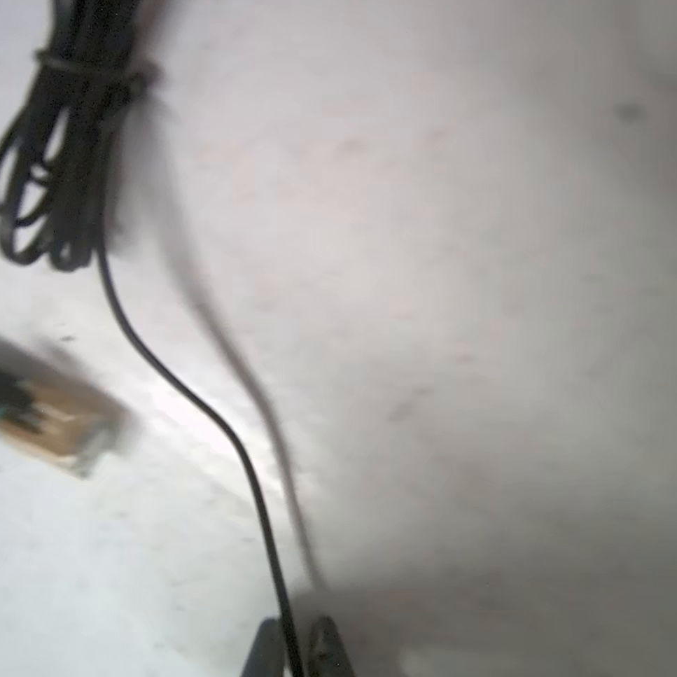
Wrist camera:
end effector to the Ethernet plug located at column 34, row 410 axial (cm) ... 2
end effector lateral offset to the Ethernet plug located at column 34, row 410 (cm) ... left: 5
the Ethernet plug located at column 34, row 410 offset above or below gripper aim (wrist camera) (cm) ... up: 4
